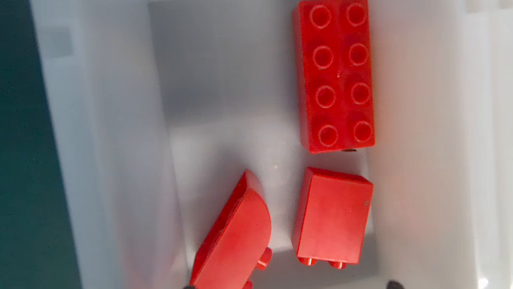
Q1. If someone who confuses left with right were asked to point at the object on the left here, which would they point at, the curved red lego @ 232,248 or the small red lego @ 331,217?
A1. the small red lego

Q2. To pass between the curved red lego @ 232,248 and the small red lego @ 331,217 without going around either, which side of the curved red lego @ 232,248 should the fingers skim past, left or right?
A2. right

